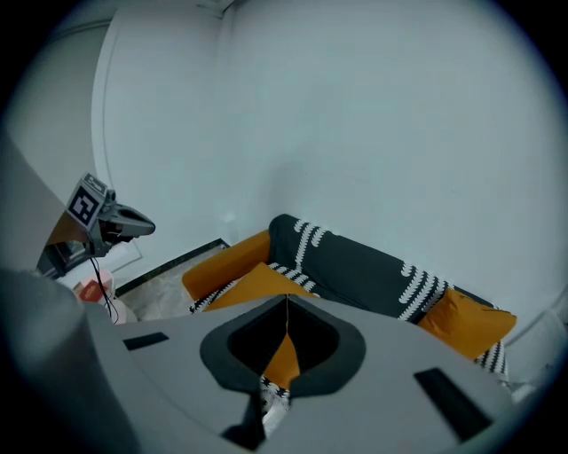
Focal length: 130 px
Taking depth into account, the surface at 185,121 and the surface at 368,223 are 142.5 cm apart.
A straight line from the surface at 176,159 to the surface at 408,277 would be 163.0 cm long.
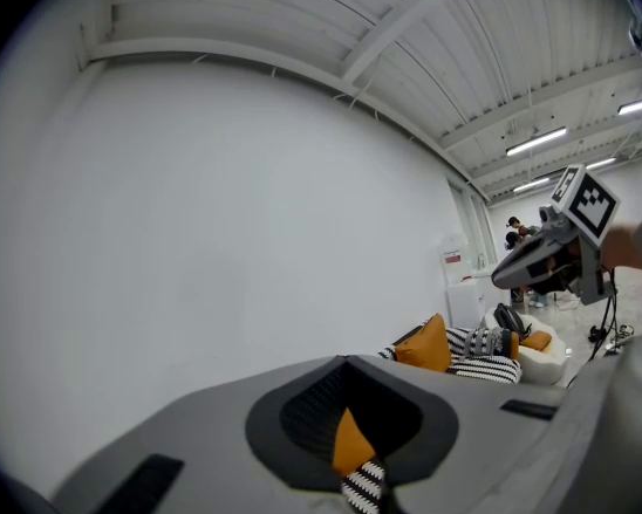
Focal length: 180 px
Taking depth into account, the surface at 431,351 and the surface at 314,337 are 63.7 cm apart.
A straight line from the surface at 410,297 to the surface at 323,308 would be 71.8 cm long.
